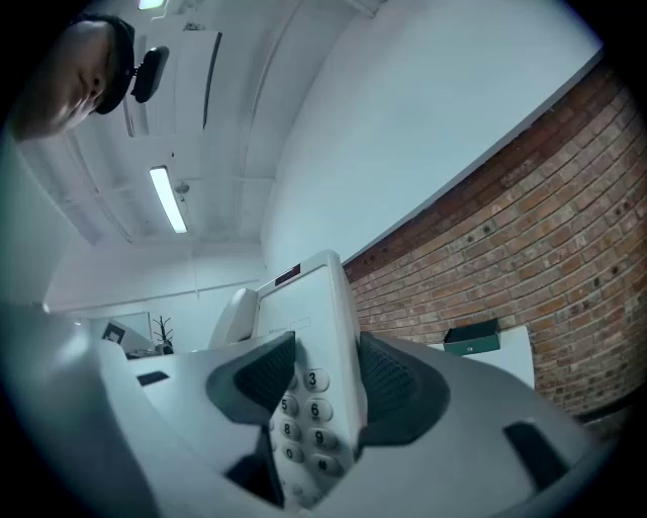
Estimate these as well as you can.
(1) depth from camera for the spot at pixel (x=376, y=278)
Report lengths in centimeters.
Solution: ~103.1 centimeters
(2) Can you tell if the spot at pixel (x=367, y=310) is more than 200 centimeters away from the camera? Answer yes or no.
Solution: no
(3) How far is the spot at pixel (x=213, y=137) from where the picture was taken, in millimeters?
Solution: ~1252 millimeters
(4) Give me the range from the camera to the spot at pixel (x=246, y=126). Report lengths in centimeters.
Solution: ~131.6 centimeters
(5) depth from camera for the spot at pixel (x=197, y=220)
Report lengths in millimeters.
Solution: ~2230 millimeters
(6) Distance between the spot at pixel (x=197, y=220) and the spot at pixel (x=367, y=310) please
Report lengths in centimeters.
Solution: ~304.0 centimeters
